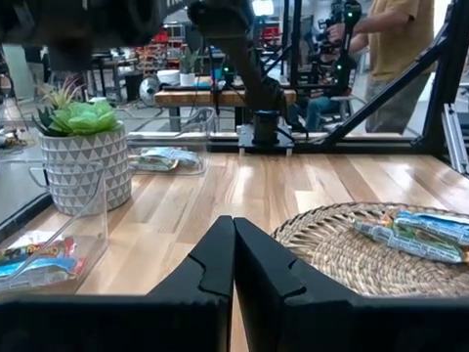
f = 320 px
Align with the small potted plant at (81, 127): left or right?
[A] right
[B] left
B
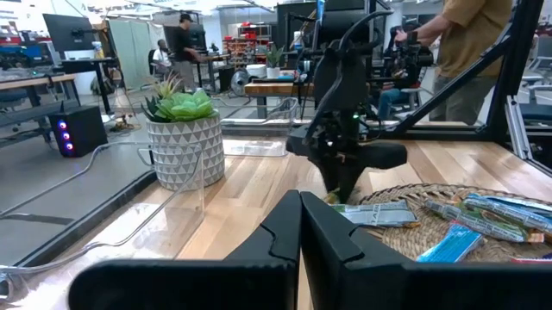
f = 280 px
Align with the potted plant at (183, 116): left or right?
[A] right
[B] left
B
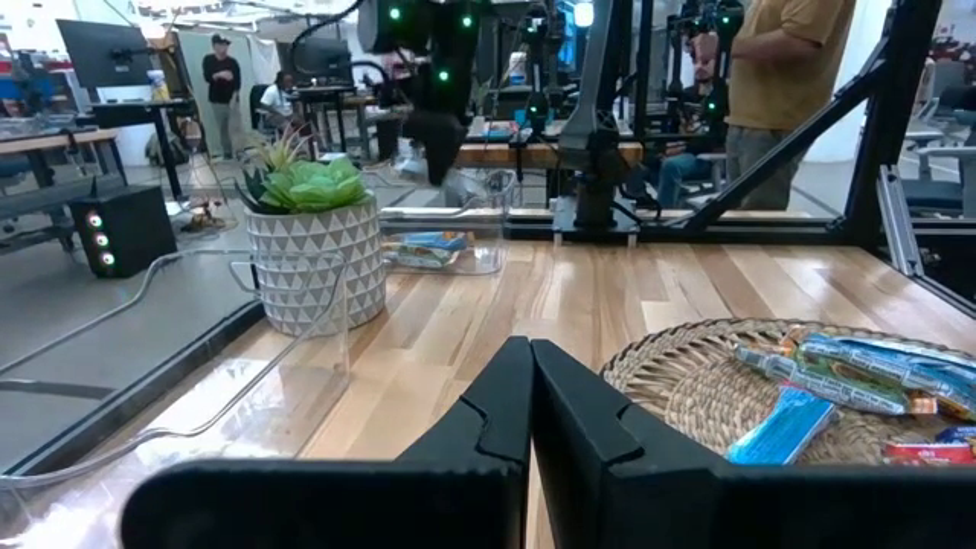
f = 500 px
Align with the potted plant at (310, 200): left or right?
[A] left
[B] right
A
